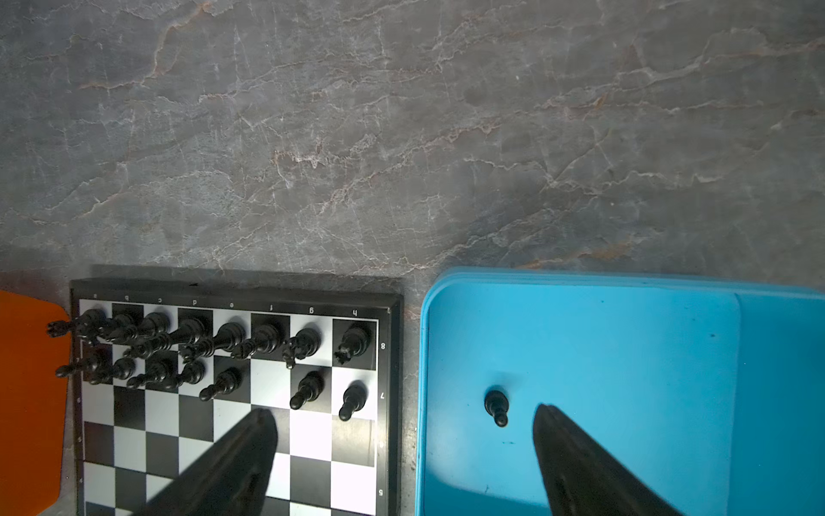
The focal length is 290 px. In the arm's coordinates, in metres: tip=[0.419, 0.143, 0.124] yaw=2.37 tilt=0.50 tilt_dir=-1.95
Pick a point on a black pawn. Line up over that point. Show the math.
Black pawn: pixel (310, 385)
Going straight down, the gripper lands at: (421, 361)
Gap right in the picture ≈ -0.079 m
Gap up in the picture ≈ -0.032 m
Picture right, in the arm's axes = (cos(yaw), sin(yaw)) = (cos(2.37), sin(2.37)) = (-0.717, 0.697)
Picture up, in the arm's axes = (-sin(yaw), cos(yaw)) = (-0.697, -0.717)
Move = gap right × picture right + gap up × picture up = -0.079 × (-0.717, 0.697) + (-0.032) × (-0.697, -0.717) = (0.079, -0.032) m
Target = tip + move = (0.419, 0.143) + (0.079, -0.032) = (0.498, 0.111) m
Distance to move = √(0.079² + (-0.032)²) = 0.085 m
Lined up already (within 0.02 m)? 0.085 ≥ 0.02, so no
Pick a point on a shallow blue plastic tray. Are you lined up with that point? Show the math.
Shallow blue plastic tray: pixel (683, 366)
Going straight down, the gripper lands at: (421, 361)
Gap right in the picture ≈ 0.152 m
Gap up in the picture ≈ -0.013 m
Picture right, in the arm's axes = (cos(yaw), sin(yaw)) = (cos(2.37), sin(2.37)) = (-0.717, 0.697)
Picture up, in the arm's axes = (-sin(yaw), cos(yaw)) = (-0.697, -0.717)
Move = gap right × picture right + gap up × picture up = 0.152 × (-0.717, 0.697) + (-0.013) × (-0.697, -0.717) = (-0.100, 0.115) m
Target = tip + move = (0.419, 0.143) + (-0.100, 0.115) = (0.319, 0.258) m
Distance to move = √((-0.100)² + 0.115²) = 0.152 m
Lined up (within 0.02 m)? 0.152 ≥ 0.02, so no
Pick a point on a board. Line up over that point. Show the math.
Board: pixel (144, 431)
Going straight down, the gripper lands at: (421, 361)
Gap right in the picture ≈ -0.226 m
Gap up in the picture ≈ -0.080 m
Picture right, in the arm's axes = (cos(yaw), sin(yaw)) = (cos(2.37), sin(2.37)) = (-0.717, 0.697)
Picture up, in the arm's axes = (-sin(yaw), cos(yaw)) = (-0.697, -0.717)
Move = gap right × picture right + gap up × picture up = -0.226 × (-0.717, 0.697) + (-0.080) × (-0.697, -0.717) = (0.218, -0.100) m
Target = tip + move = (0.419, 0.143) + (0.218, -0.100) = (0.637, 0.043) m
Distance to move = √(0.218² + (-0.100)²) = 0.240 m
Lined up already (within 0.02 m)? 0.240 ≥ 0.02, so no
